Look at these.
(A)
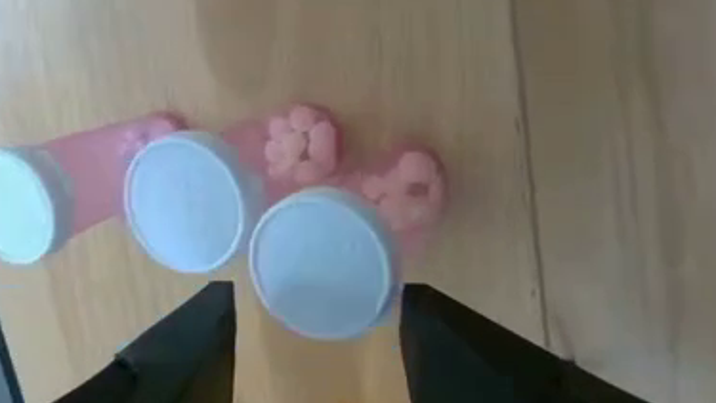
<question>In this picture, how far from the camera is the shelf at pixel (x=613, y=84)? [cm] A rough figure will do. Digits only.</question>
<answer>28</answer>
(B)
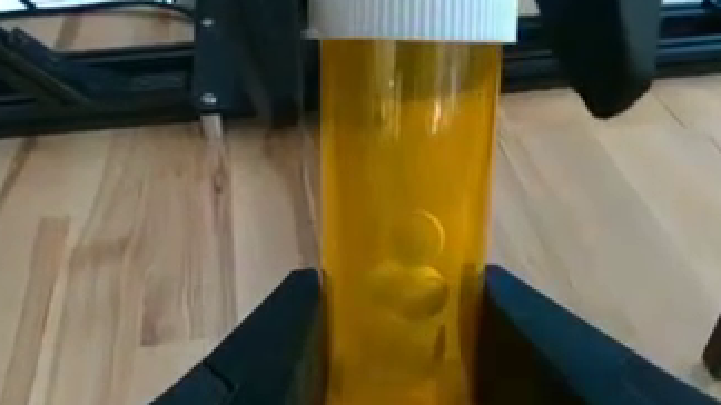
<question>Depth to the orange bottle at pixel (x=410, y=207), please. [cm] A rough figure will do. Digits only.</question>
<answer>9</answer>
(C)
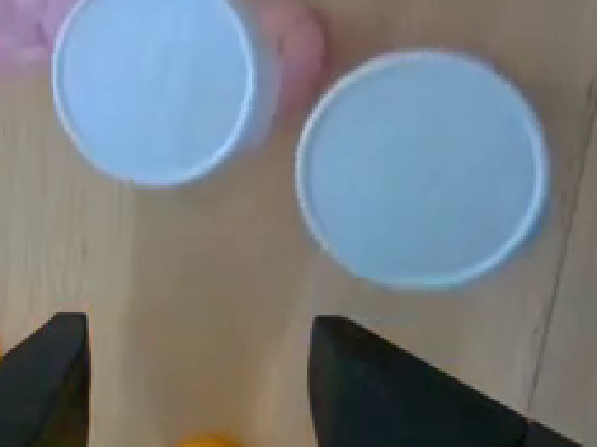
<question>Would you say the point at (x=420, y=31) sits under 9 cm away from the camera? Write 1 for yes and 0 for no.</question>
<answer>0</answer>
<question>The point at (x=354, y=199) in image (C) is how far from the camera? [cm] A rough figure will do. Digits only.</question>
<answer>10</answer>
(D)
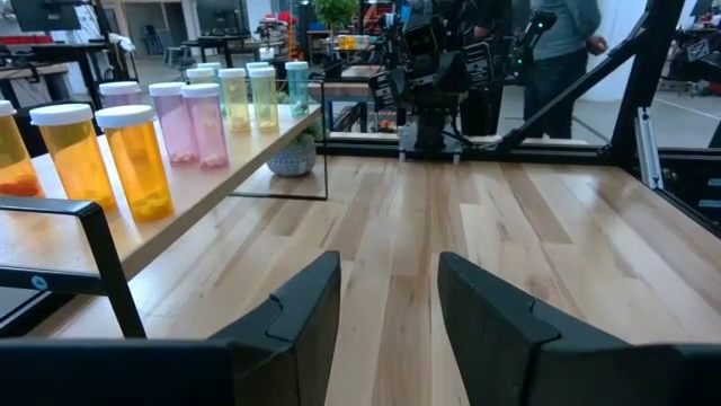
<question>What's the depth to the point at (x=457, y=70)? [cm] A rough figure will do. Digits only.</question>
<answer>55</answer>
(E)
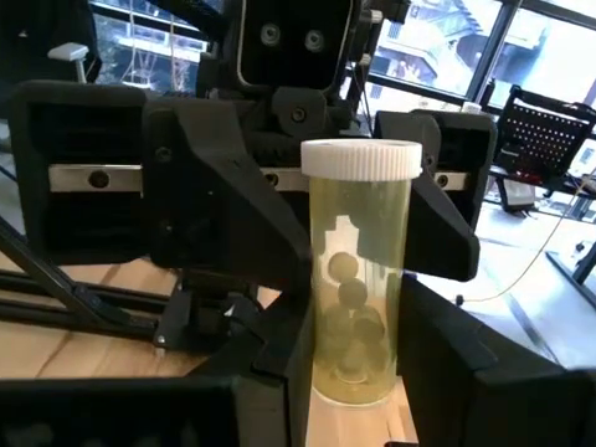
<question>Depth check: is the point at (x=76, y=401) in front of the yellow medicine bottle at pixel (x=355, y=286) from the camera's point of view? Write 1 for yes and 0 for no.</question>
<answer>1</answer>
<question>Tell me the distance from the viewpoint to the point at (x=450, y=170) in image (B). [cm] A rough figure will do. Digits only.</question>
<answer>9</answer>
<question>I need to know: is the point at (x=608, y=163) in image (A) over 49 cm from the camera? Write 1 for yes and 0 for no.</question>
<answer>0</answer>
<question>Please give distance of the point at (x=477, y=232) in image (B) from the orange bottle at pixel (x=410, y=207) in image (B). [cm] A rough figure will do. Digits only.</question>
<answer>1</answer>
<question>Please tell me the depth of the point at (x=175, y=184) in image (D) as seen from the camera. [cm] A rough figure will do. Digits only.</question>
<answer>25</answer>
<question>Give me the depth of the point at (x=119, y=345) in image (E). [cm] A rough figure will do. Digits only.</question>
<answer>52</answer>
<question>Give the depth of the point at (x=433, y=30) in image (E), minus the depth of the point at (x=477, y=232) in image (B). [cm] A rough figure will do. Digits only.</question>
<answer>313</answer>
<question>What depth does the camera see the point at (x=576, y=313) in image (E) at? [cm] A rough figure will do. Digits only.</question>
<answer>250</answer>
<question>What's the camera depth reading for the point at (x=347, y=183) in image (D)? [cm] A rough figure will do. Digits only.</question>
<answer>64</answer>
